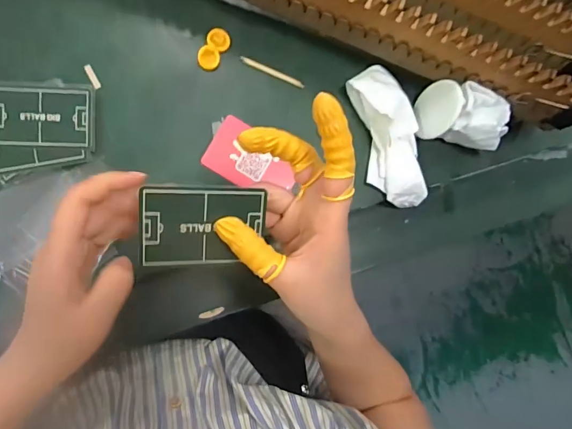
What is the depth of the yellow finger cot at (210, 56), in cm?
37.5
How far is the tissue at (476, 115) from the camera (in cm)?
39.0
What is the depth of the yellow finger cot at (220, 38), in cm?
38.1
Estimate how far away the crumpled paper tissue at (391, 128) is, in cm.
38.7
